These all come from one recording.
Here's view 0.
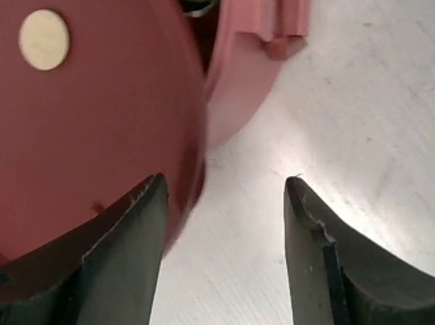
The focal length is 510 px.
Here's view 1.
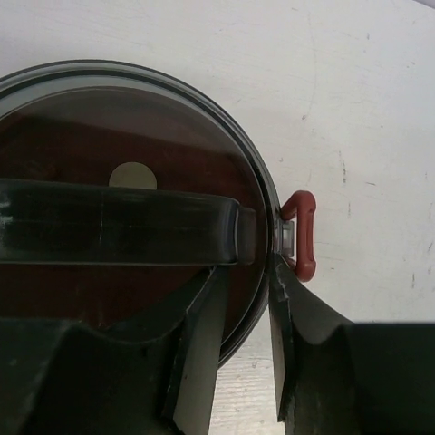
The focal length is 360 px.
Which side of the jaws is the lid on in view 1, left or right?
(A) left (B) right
(A)
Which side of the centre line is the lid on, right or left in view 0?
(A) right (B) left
(B)
